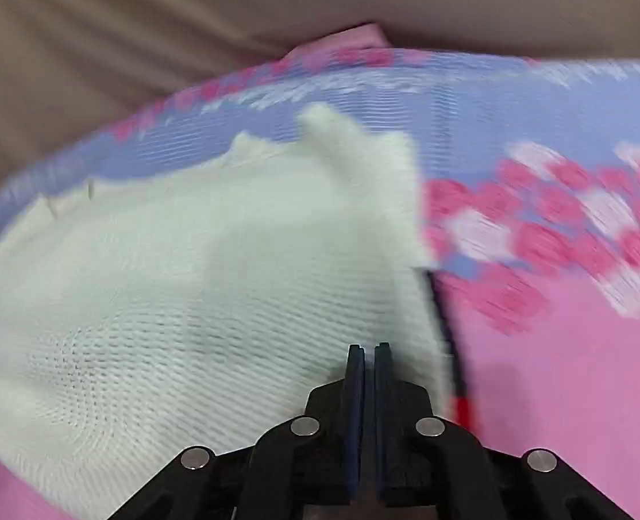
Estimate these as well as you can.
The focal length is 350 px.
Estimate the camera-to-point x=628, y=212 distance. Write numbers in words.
sixteen centimetres
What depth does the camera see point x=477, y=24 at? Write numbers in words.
twenty-nine centimetres
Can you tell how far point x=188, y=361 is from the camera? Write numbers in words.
fifteen centimetres
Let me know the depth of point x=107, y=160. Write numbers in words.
thirty-six centimetres
